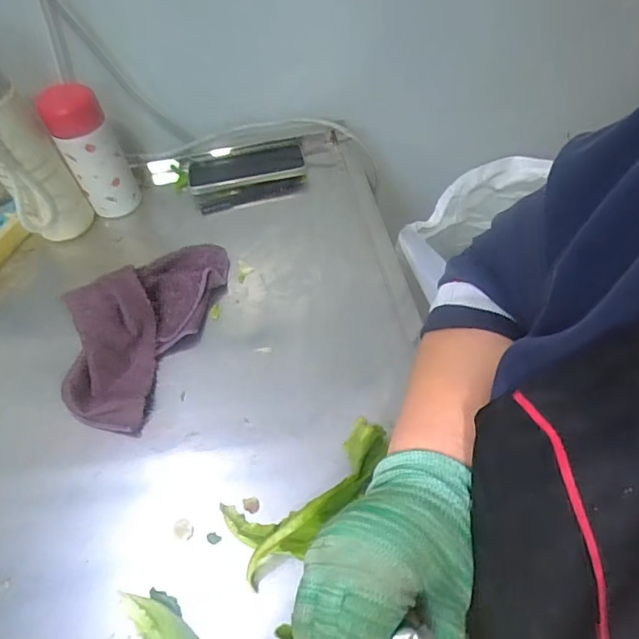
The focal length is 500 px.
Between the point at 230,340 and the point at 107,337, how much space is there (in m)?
0.124

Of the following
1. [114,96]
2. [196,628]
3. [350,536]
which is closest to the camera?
[350,536]

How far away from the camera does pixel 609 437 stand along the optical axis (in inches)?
7.57

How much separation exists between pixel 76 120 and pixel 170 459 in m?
0.396

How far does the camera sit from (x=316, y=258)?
606 millimetres

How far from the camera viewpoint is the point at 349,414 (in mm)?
484

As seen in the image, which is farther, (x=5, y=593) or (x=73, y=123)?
(x=73, y=123)

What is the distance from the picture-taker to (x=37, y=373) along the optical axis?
0.540 meters

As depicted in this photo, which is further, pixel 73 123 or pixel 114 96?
pixel 114 96

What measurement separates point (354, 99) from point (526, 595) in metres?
0.652

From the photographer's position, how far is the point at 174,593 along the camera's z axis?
0.414 m

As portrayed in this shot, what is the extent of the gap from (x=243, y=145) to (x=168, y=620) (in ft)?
1.991

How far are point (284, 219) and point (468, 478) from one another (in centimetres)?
44.2

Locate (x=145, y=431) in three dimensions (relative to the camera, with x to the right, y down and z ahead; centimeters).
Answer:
(-17.1, 11.1, 49.1)

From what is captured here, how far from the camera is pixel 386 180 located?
2.593ft

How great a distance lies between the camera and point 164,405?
50.8 centimetres

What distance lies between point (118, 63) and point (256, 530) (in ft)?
1.865

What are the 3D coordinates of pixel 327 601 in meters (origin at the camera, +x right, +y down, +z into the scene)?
(0.003, 0.124, 0.219)

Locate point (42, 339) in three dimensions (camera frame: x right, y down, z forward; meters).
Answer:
(-0.314, 0.022, 0.564)

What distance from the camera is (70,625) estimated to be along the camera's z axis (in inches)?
16.01

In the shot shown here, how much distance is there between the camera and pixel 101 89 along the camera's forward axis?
0.641 m

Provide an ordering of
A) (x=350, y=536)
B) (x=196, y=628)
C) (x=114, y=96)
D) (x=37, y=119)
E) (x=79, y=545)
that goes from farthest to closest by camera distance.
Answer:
(x=114, y=96) > (x=37, y=119) > (x=79, y=545) > (x=196, y=628) > (x=350, y=536)

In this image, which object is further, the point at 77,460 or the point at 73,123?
the point at 73,123
